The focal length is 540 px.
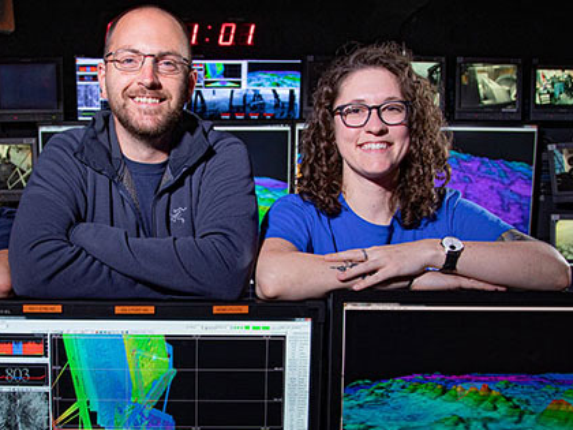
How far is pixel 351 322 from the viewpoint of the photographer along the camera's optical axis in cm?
88

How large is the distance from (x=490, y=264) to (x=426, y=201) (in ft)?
1.22

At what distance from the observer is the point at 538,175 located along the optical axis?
3730 millimetres

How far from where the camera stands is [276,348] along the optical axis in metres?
0.87

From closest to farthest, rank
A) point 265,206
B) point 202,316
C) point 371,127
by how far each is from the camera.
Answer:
point 202,316 < point 371,127 < point 265,206

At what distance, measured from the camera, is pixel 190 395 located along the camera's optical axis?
0.85m

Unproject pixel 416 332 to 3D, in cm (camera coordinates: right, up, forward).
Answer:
(20, -18, 90)

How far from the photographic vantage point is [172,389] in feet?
2.75

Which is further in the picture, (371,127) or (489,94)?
(489,94)

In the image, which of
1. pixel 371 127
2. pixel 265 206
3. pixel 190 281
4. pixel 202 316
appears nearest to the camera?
pixel 202 316

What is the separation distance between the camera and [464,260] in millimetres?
1228

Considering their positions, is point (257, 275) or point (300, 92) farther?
point (300, 92)

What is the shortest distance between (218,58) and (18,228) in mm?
2662

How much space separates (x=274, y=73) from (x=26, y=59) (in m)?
1.57

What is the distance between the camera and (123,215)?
128cm

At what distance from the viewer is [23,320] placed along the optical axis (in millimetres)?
803

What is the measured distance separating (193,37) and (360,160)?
7.70 feet

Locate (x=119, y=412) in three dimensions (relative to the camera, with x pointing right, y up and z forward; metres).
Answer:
(-0.26, -0.31, 0.83)

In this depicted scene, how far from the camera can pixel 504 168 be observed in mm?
3503

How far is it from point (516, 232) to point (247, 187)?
2.47ft

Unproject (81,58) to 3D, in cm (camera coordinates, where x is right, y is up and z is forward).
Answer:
(-127, 98, 322)

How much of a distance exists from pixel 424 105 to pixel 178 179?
2.46ft

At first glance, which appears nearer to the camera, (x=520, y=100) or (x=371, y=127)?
(x=371, y=127)
